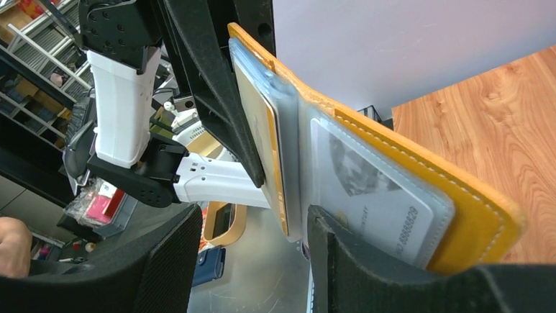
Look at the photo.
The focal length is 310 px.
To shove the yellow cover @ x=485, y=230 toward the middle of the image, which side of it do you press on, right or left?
right
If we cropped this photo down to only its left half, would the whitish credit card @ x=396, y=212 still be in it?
no
